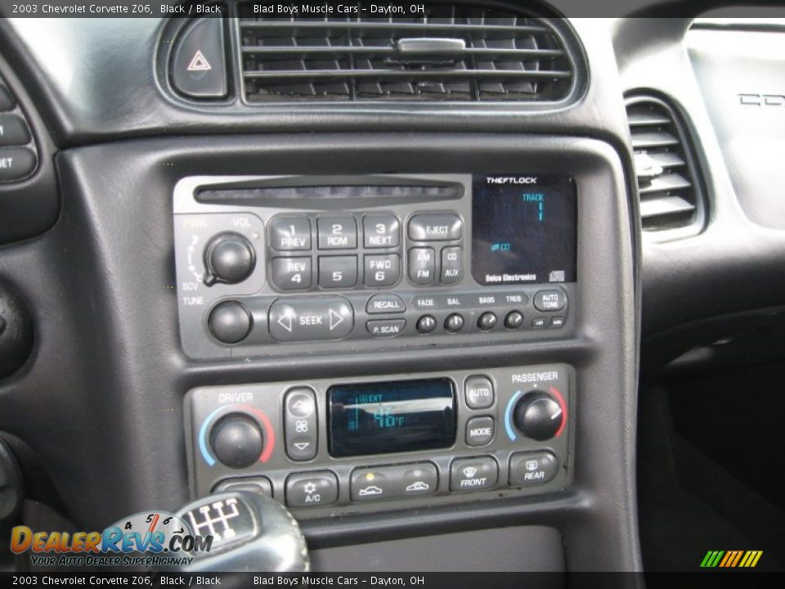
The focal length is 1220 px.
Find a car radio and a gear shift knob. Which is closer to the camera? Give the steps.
Car radio: pixel (374, 262), depth ≈ 58.8 cm
Gear shift knob: pixel (245, 534), depth ≈ 50.0 cm
Compare the depths: 50.0 < 58.8
Answer: gear shift knob
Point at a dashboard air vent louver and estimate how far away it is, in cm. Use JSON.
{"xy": [662, 166], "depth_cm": 73.2}
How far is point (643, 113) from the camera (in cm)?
74.7
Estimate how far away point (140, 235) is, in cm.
56.5
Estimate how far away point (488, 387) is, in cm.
61.9
